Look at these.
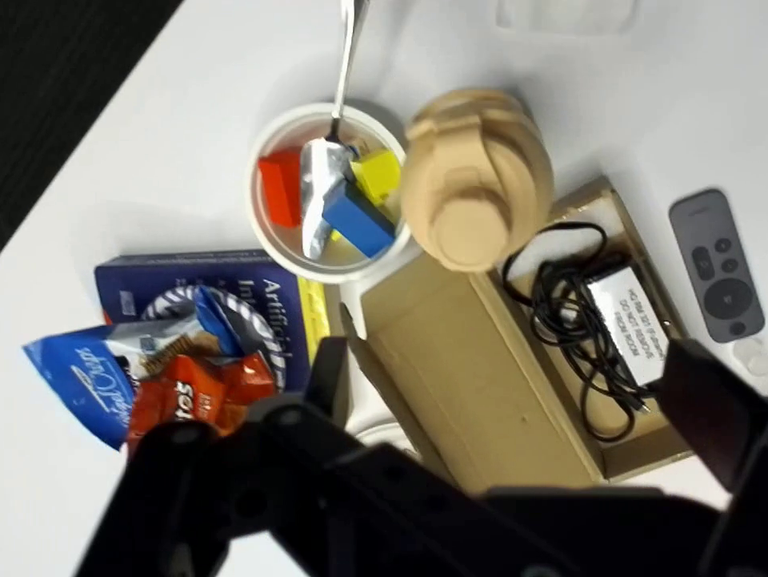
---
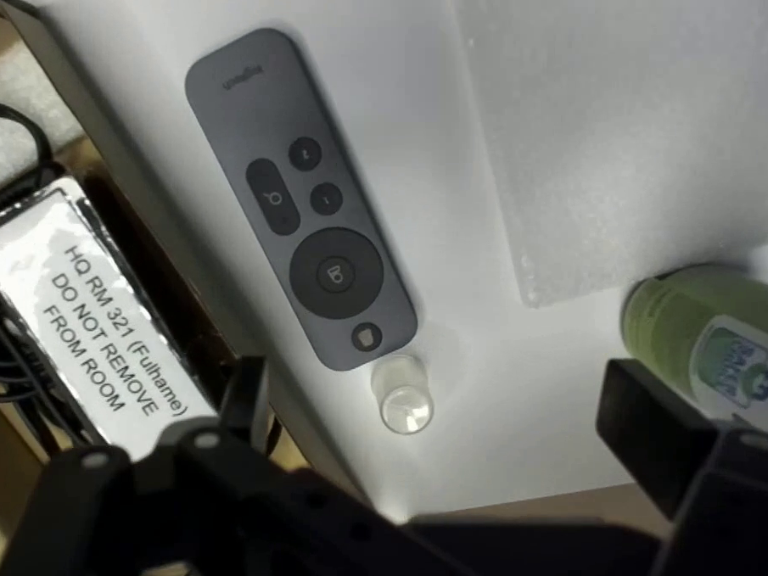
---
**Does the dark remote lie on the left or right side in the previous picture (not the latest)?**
right

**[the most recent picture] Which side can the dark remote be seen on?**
left

